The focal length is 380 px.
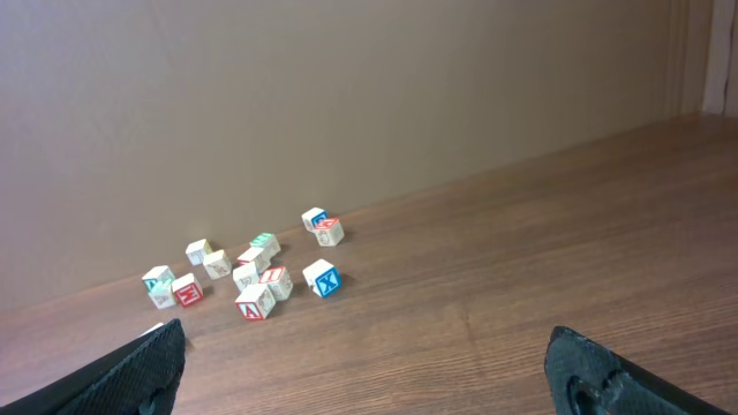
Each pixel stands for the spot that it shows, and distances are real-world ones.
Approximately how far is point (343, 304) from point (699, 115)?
623 millimetres

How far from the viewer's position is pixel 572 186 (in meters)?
0.502

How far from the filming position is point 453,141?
60.7cm

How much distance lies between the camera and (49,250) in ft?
2.136

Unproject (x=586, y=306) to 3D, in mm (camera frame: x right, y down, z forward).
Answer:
(189, 85, 317)

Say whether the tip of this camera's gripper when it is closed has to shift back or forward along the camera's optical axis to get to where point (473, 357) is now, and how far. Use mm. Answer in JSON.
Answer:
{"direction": "forward", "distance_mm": 211}

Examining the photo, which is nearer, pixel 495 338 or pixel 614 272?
pixel 495 338

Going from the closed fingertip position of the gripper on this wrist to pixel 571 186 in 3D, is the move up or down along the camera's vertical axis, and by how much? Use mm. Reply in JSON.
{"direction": "up", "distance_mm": 62}

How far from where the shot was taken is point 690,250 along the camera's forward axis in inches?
13.33

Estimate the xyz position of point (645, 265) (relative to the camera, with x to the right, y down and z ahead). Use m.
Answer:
(0.256, 0.054, 0.339)

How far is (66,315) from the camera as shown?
1.966 ft

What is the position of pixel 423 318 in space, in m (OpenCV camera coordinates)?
(0.056, 0.109, 0.363)

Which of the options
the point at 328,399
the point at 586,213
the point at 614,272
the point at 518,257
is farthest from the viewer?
the point at 586,213

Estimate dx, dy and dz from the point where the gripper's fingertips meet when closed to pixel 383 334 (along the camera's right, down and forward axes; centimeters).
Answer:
(1.7, 8.8, 26.3)

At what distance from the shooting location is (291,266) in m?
0.526

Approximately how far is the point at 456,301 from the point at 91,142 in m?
0.591

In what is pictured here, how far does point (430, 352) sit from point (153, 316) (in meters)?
0.401

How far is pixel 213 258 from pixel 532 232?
0.440 m

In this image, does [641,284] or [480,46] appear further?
[480,46]

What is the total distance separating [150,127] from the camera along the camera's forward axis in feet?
1.882

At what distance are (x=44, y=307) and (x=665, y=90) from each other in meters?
1.108

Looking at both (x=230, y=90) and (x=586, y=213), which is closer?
(x=586, y=213)

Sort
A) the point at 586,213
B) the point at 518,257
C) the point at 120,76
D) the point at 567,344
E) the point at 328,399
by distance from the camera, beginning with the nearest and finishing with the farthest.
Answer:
1. the point at 567,344
2. the point at 328,399
3. the point at 518,257
4. the point at 586,213
5. the point at 120,76

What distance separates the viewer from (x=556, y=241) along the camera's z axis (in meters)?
0.406

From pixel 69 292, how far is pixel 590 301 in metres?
0.830

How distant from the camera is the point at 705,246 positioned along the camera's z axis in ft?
1.113

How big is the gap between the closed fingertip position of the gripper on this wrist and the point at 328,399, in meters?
0.254
